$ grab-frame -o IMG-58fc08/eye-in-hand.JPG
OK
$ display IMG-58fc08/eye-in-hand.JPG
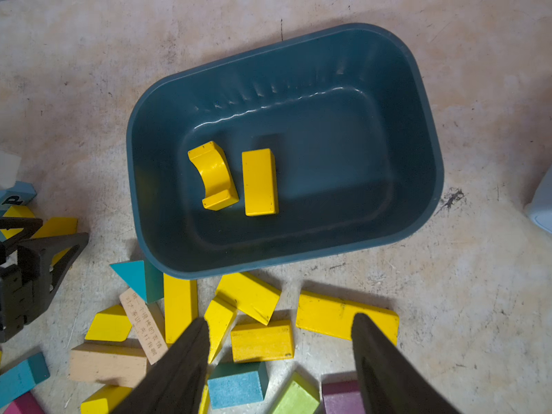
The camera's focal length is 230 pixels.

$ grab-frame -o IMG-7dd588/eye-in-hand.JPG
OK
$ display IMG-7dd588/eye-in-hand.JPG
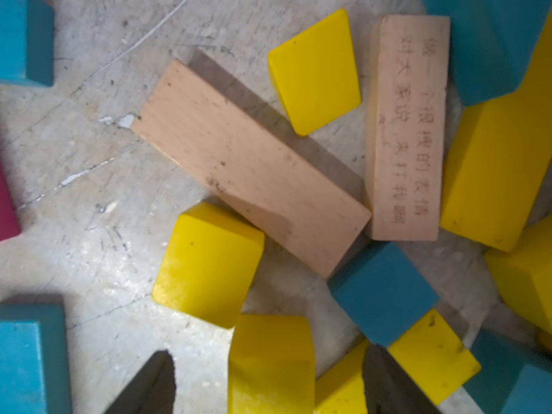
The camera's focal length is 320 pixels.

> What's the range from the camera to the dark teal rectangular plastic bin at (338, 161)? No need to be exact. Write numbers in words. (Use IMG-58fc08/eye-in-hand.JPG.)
Twenty-four centimetres
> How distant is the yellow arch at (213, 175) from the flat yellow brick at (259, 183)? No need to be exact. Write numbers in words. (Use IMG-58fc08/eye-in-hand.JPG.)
Five centimetres
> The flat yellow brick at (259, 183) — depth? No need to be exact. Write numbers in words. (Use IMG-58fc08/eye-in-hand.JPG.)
Twenty-two centimetres
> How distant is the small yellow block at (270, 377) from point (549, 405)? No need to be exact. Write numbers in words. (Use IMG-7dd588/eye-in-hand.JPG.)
Ten centimetres
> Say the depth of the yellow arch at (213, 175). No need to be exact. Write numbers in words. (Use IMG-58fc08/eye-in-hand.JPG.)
Twenty-four centimetres
